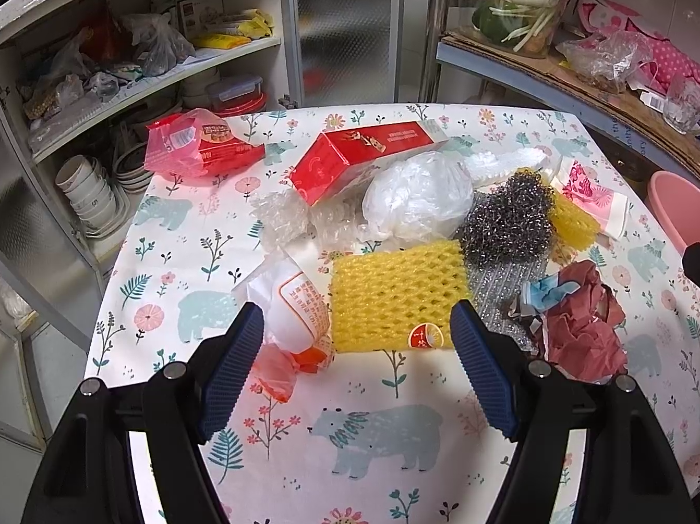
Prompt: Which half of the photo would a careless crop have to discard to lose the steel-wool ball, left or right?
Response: right

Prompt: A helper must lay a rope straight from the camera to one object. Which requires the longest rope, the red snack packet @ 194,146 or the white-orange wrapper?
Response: the red snack packet

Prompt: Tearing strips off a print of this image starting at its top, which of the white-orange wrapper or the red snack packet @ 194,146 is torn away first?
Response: the red snack packet

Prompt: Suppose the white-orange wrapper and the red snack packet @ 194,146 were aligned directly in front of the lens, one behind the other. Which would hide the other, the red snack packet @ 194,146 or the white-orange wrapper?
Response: the white-orange wrapper

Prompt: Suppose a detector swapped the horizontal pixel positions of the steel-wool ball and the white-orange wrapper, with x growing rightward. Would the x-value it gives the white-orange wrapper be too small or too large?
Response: too large

